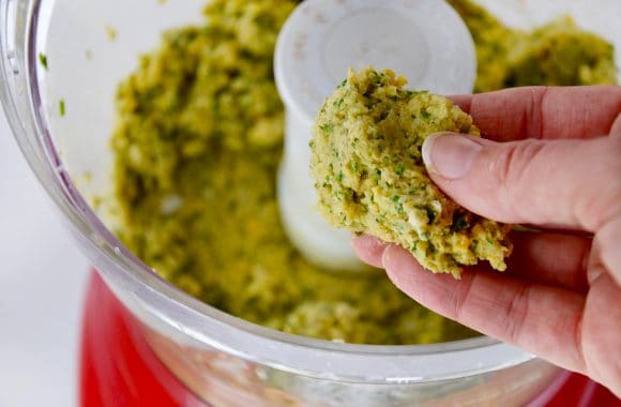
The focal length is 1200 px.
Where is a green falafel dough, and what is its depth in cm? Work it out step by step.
Position in the image: (396, 172)
Edge pixels: (334, 91), (497, 269)
Size in pixels = sqrt((497 - 334)^2 + (269 - 91)^2) = 241 px
Actual size: about 5.8 cm
Depth = focal length * actual size / size in pixels = 1200 * 5.8 / 241 = 28.9 cm
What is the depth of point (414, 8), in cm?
36.6
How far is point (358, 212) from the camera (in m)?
0.299
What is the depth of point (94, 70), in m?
0.393
